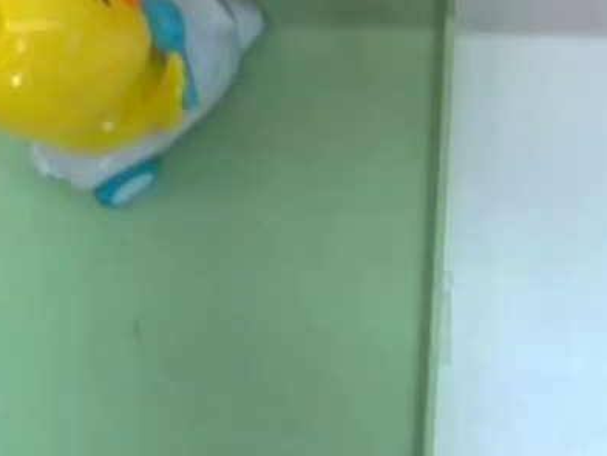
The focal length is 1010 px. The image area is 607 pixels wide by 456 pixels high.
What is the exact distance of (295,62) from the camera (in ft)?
1.186

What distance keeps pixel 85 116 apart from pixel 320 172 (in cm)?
10.2

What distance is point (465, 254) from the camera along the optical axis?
0.347m

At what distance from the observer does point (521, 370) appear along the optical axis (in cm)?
34.1

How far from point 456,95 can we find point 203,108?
87 millimetres

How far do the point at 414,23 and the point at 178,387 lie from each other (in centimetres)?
15.4

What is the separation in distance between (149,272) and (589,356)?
15.6 cm

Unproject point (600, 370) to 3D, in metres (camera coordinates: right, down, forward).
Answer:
(0.098, 0.047, 0.337)

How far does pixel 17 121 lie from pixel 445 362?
165 millimetres

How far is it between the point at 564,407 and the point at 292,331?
0.312 ft

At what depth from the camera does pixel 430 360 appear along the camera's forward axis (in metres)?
0.345

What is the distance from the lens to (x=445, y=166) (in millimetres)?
345

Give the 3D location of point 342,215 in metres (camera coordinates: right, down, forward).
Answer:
(0.013, -0.004, 0.354)

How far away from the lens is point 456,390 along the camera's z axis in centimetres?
34.5

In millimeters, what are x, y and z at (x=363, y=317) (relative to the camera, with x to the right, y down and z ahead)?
(20, 31, 351)

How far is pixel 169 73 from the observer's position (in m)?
0.313

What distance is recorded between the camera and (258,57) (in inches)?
14.33

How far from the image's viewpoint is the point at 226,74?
1.125 feet
